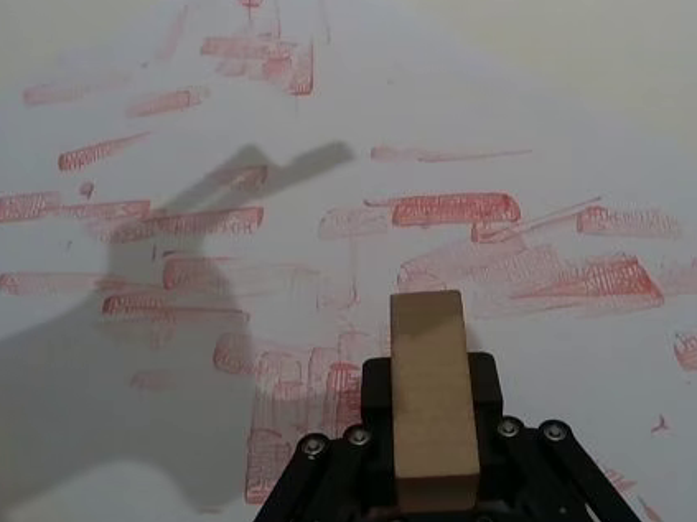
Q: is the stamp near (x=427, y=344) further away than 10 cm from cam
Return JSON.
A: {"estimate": true}
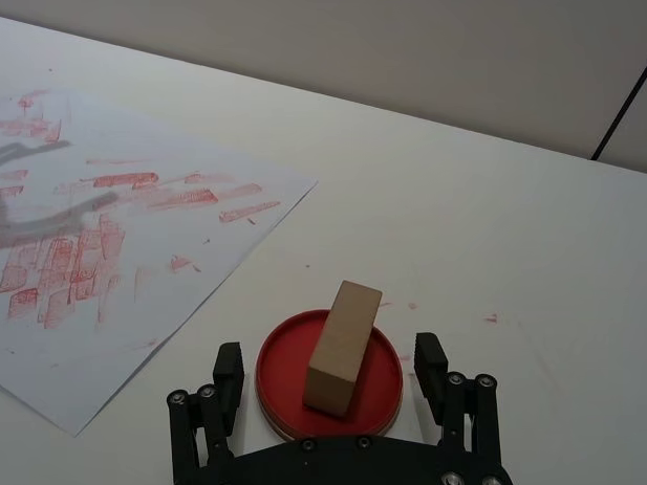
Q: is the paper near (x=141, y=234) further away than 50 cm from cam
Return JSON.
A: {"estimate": false}
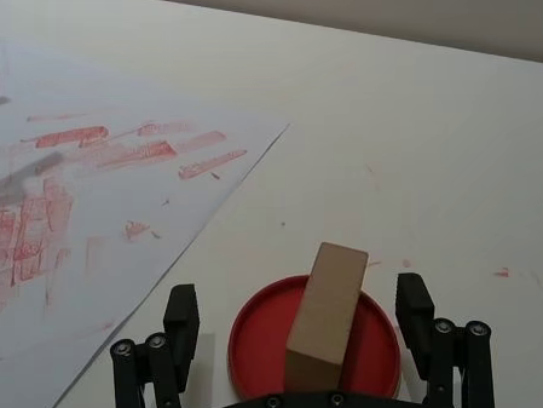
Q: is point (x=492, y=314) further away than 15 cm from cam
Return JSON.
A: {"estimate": true}
